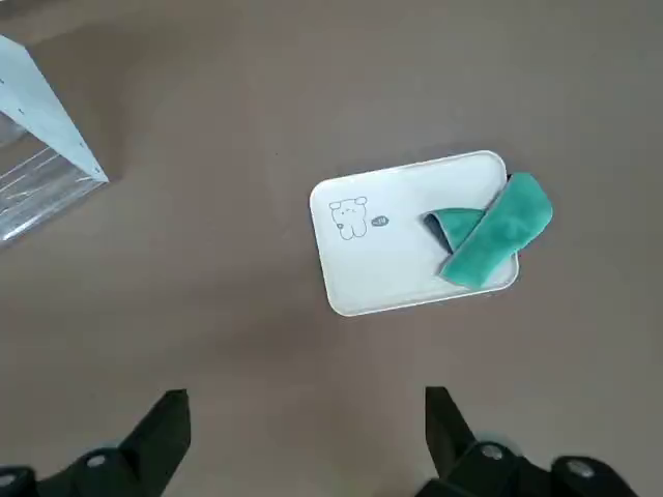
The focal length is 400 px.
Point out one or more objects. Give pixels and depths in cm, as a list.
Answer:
- cream tray (383, 258): 64.6 cm

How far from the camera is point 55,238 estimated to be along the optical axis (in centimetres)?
65.2

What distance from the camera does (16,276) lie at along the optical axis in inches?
26.00

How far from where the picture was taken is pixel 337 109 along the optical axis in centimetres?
62.1

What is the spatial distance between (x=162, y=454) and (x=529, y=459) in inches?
29.47

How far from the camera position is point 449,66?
0.611 m

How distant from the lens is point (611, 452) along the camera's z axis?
26.69 inches

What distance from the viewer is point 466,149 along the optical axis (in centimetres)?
62.5

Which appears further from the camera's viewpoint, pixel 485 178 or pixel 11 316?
pixel 11 316

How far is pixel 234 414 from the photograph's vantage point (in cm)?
68.4

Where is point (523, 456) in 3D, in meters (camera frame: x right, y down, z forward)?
(0.327, 0.353, 0.682)

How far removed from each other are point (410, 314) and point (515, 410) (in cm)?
24.6

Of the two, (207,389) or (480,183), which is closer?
(480,183)

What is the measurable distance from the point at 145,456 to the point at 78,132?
0.669 meters

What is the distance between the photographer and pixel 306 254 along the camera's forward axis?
2.125ft

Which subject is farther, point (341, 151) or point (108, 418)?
point (108, 418)

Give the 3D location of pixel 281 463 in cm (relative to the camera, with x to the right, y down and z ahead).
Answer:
(-9.0, 37.0, 69.2)

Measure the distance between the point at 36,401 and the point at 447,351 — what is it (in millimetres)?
706
